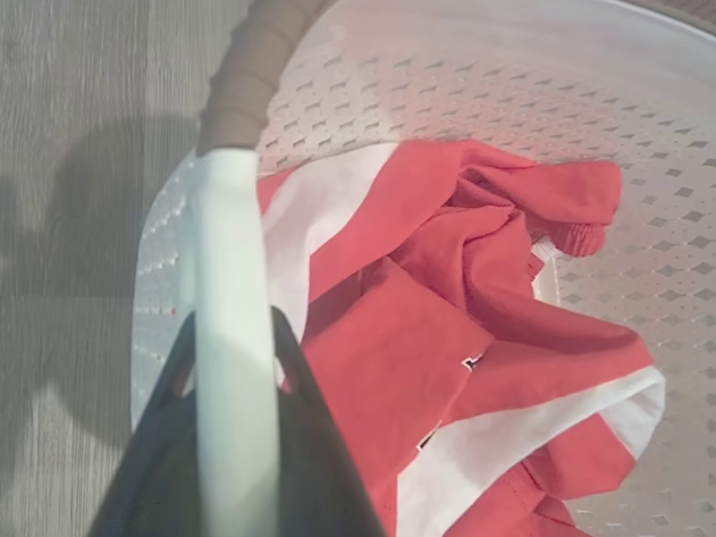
Looking through the camera, pixel 552,249 is about 313 millimeters away.
Looking at the white side handle at 221,224 and pixel 564,64, what sits nearer the lens is the white side handle at 221,224.
Taking depth into account, pixel 607,352 and pixel 250,347 are 165 millimeters apart.
Of pixel 251,393 and pixel 494,0, the shallower in depth is pixel 251,393.
Pixel 607,352 and pixel 19,158 differ in depth, and the closer of them is pixel 607,352.
Pixel 250,347 appears at a camera distance of 74 millimeters.
The distance separating the white side handle at 221,224 and pixel 552,249 is roughly 263 millimeters.
distance from pixel 251,393 to pixel 494,0 is roughly 116 millimeters
